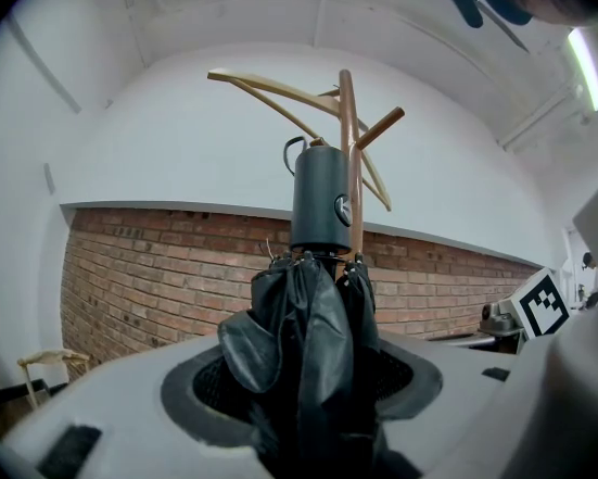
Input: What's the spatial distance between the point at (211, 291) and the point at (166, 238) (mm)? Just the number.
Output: 326
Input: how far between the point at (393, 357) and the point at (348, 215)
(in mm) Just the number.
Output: 78
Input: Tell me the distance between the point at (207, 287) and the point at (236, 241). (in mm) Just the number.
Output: 214
